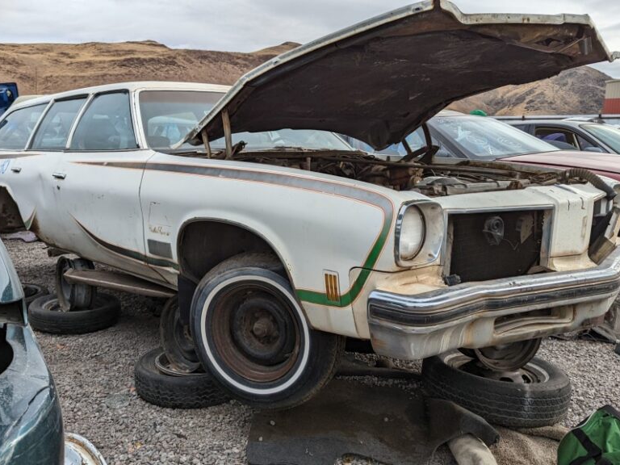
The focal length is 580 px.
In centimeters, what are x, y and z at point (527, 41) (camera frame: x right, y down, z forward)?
(95, -83, 258)

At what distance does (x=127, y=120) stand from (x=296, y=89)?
1.26 m

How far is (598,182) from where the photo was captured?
3.09 m

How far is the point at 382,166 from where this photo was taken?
3544mm

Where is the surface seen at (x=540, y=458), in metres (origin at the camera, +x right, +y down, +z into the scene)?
(0.96, 0.95, 2.48)

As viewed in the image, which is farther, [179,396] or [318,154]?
[318,154]

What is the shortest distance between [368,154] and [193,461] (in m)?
2.36

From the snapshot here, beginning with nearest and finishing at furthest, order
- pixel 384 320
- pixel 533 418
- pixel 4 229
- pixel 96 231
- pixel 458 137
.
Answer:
1. pixel 384 320
2. pixel 533 418
3. pixel 96 231
4. pixel 4 229
5. pixel 458 137

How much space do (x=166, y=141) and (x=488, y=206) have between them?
1.94m

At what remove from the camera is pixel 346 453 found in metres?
2.44

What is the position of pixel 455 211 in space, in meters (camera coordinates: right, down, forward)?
(0.59, -0.09, 2.38)

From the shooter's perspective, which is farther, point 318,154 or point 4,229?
point 4,229

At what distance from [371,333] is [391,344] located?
0.09 m

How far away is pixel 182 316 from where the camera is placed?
2996 mm

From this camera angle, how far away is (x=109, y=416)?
2771 mm

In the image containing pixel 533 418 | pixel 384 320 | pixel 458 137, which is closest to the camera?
pixel 384 320

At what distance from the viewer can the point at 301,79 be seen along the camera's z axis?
277cm

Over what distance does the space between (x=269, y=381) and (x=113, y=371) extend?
1209 millimetres

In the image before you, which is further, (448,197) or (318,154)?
(318,154)

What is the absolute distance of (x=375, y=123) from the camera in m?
3.73

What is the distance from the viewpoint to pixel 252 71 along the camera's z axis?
274cm

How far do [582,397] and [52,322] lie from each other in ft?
10.7

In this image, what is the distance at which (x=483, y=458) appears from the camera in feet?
7.64
